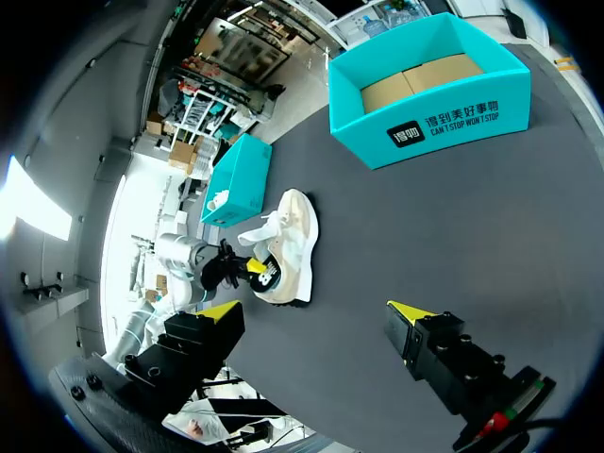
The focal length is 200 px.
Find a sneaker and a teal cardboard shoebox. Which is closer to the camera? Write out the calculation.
Sneaker: pixel (288, 236), depth ≈ 43.5 cm
Teal cardboard shoebox: pixel (406, 92), depth ≈ 35.8 cm
Comparison: 35.8 < 43.5
Closer: teal cardboard shoebox
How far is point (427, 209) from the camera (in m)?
0.30
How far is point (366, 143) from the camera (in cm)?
31.9
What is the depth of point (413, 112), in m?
0.23
